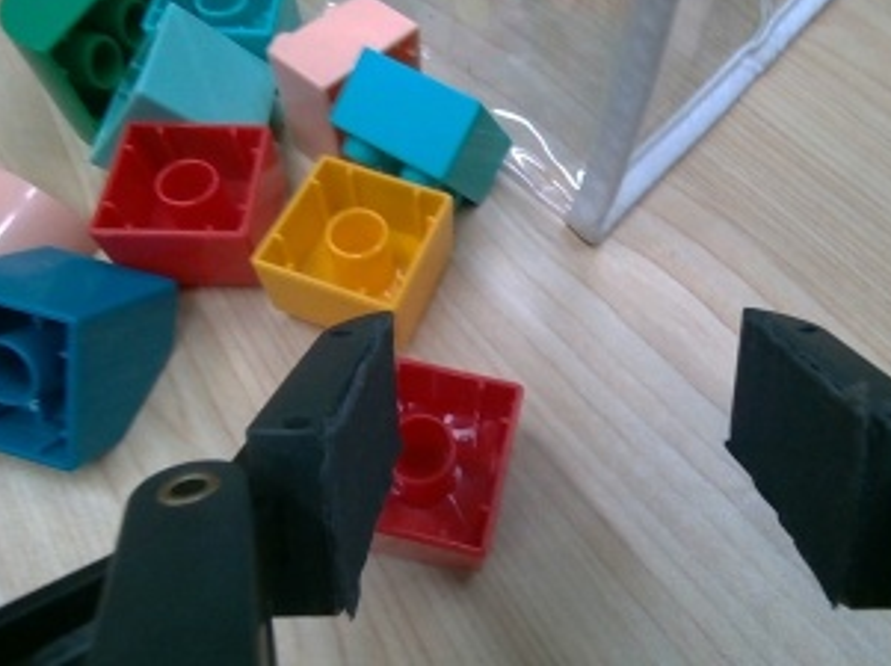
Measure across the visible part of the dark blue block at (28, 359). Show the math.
Physical size ≈ 4.2 cm
Opposite edges: (2, 450), (62, 248)
Apparent size = √((62 - 2)² + (450 - 248)²) = 211 px
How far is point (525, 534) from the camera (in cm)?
13.0
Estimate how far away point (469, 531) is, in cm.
12.3
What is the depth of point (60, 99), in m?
0.158
